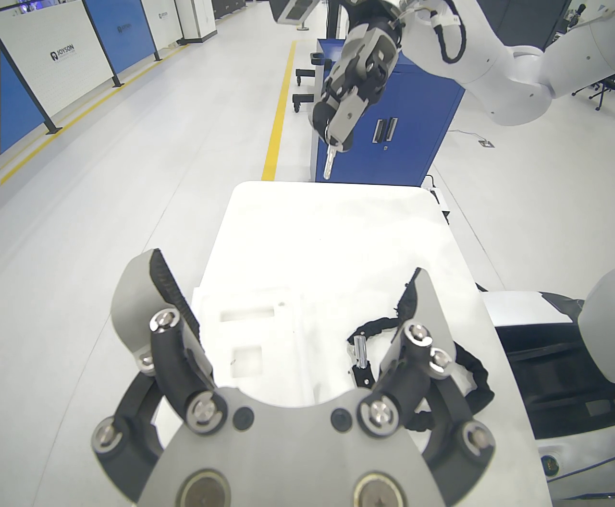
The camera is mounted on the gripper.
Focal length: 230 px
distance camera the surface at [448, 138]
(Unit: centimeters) 217.3 cm
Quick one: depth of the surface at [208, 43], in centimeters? 467.8 cm
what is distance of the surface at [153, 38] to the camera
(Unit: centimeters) 370.5 cm
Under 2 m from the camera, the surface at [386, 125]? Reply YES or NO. YES
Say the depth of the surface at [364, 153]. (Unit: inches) 46.6 in
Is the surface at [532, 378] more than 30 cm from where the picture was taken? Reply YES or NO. YES
